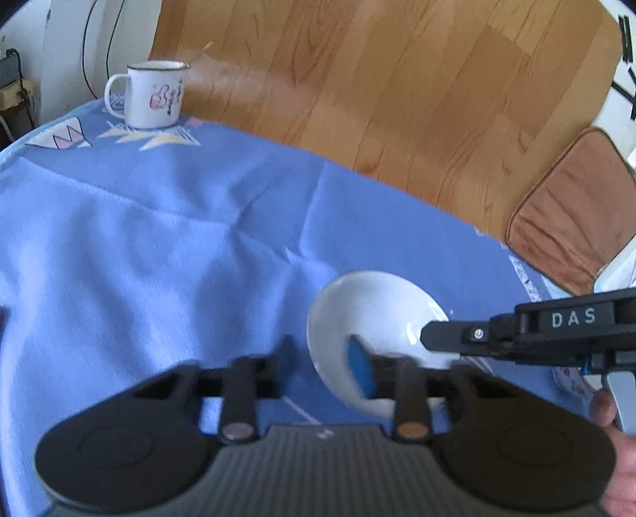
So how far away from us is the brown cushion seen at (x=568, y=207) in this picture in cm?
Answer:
42.5 centimetres
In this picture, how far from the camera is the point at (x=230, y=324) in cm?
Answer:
16.2 centimetres
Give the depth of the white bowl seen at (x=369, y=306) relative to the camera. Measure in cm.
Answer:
17.0 centimetres
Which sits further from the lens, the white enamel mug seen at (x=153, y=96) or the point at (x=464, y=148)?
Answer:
the point at (x=464, y=148)
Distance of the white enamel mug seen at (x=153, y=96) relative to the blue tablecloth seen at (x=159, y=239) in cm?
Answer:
23.1 centimetres
